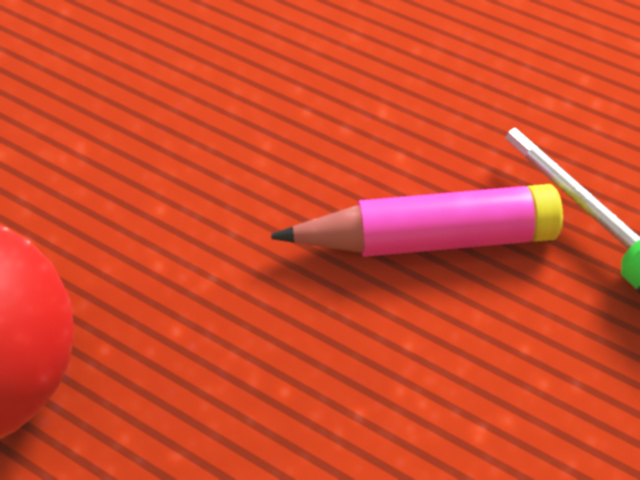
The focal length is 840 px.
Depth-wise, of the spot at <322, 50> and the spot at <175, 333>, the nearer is the spot at <175, 333>.
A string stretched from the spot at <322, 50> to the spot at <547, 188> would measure 10.7 cm.
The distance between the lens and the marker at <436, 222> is 26.0 cm.
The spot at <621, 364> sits 25.2 cm from the camera.
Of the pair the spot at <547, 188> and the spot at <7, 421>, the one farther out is the spot at <547, 188>.
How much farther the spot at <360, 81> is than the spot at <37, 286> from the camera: 9.6 cm.
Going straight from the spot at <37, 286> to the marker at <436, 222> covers 11.9 cm.
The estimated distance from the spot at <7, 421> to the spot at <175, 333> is 5.9 cm.
